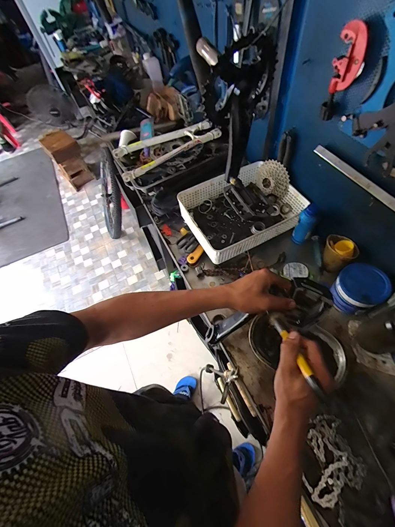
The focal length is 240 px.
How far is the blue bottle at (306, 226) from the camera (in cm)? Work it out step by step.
Edges: (313, 204), (297, 244)
True span across the view ≈ 12.6 cm
Apparent span = √((313 − 297)² + (244 − 204)²) = 43 px
Depth = focal length × true span ÷ apparent span = 240 × 12.6 ÷ 43 = 70.3 cm
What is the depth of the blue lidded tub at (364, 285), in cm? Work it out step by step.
Edges: (330, 289), (392, 289)
True span across the view ≈ 15.4 cm
Apparent span = 392 − 330 = 62 px
Depth = focal length × true span ÷ apparent span = 240 × 15.4 ÷ 62 = 59.6 cm
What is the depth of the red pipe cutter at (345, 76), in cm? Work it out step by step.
Edges: (359, 19), (329, 120)
True span across the view ≈ 20.0 cm
Apparent span = √((359 − 329)² + (120 − 19)²) = 105 px
Depth = focal length × true span ÷ apparent span = 240 × 20.0 ÷ 105 = 45.7 cm
